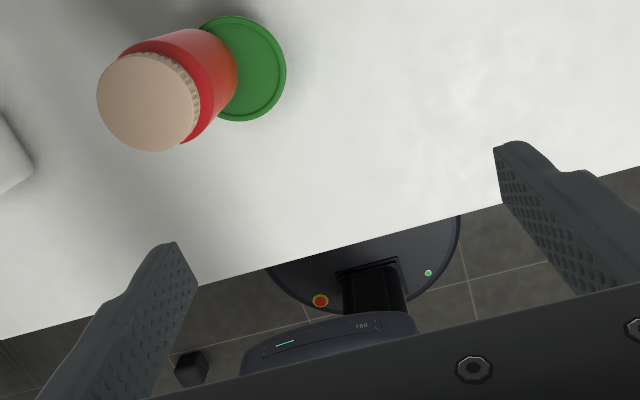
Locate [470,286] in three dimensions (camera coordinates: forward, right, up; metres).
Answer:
(1.629, 0.540, -0.311)

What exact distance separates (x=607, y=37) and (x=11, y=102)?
626 mm

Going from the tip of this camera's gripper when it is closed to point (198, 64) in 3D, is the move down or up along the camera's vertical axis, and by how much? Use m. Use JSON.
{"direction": "up", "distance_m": 0.102}

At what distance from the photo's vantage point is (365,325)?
2.176 feet

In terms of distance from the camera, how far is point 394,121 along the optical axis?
1.621ft

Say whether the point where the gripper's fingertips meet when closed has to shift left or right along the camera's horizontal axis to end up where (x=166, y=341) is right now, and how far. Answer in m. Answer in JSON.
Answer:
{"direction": "left", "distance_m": 0.051}

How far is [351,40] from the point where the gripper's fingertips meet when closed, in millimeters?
348

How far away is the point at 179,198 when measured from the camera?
1.771 feet

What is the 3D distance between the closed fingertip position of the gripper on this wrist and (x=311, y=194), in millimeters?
379

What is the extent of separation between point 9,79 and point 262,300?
1298mm

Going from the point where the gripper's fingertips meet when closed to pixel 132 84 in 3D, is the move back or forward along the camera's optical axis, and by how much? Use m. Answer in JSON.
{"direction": "forward", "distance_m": 0.137}

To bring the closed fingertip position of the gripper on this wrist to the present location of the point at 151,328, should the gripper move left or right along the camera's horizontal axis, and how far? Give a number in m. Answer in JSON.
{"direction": "left", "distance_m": 0.054}

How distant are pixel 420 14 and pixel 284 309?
4.582ft

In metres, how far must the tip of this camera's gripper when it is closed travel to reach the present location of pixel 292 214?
0.39

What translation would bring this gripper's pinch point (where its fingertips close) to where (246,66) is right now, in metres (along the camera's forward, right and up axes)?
(0.259, -0.072, 0.129)

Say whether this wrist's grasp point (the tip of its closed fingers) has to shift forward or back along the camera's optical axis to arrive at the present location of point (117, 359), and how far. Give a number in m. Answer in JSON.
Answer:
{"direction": "back", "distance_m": 0.042}

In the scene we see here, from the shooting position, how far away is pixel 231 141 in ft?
1.67

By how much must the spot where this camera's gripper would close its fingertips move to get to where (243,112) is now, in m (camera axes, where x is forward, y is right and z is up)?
(0.278, -0.078, 0.091)

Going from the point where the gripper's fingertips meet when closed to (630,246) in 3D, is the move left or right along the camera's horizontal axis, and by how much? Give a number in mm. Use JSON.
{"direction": "right", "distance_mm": 53}

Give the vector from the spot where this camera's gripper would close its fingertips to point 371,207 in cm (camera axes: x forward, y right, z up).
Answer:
(38.4, 5.7, -0.2)
